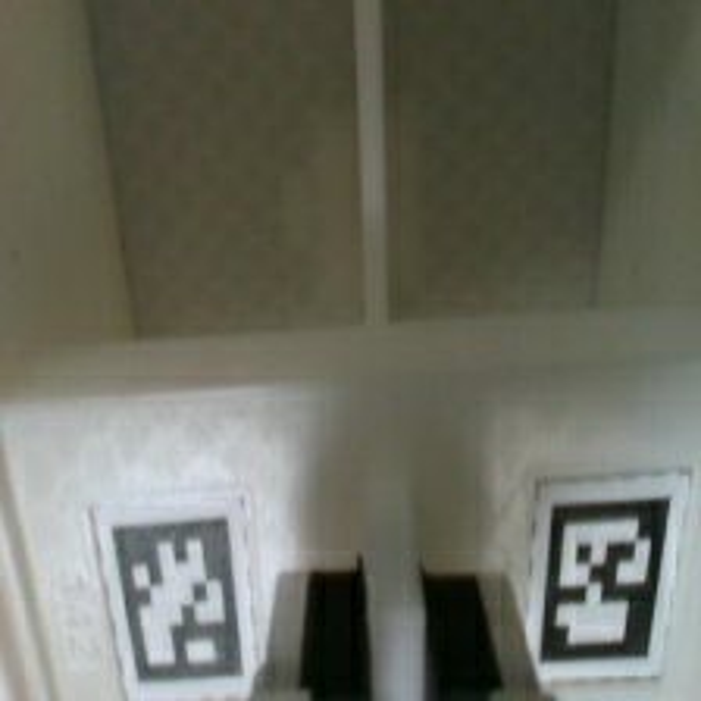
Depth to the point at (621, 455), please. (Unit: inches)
2.9 inches
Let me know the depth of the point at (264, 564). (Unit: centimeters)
7.7 centimeters
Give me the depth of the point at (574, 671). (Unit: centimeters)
8.7 centimeters
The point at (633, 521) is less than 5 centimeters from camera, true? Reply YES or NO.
NO
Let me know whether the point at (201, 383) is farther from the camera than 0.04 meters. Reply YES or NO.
YES
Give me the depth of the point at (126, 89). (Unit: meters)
0.119 meters
